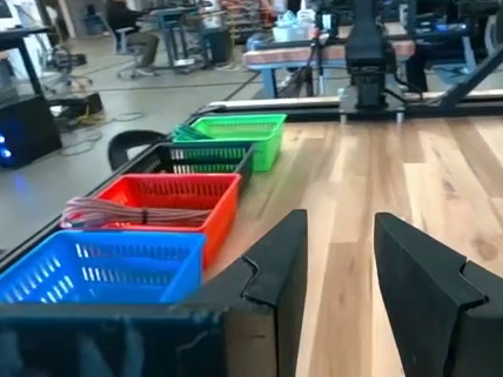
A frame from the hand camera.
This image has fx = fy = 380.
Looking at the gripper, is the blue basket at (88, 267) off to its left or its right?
left
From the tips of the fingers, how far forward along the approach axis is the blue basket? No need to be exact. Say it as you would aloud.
twenty-two centimetres
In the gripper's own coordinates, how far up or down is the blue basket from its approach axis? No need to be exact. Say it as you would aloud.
down by sixteen centimetres
